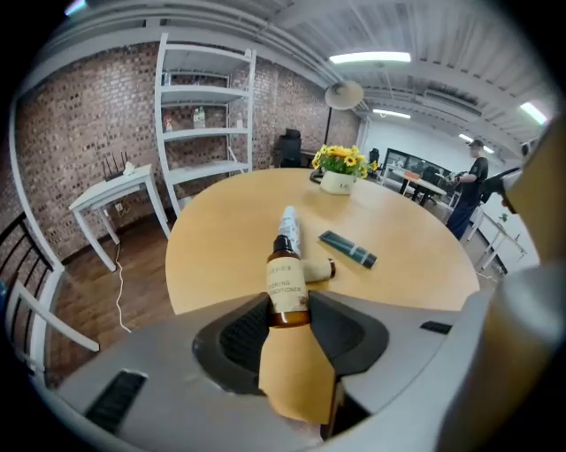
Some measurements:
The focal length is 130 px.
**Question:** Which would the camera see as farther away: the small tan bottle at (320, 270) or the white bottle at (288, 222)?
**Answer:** the white bottle

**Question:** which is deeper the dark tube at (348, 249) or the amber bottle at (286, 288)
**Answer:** the dark tube

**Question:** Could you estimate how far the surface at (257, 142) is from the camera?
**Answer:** roughly 219 centimetres

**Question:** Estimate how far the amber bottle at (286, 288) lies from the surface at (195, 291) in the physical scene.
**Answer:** roughly 15 centimetres

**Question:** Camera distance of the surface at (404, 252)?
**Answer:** roughly 24 centimetres

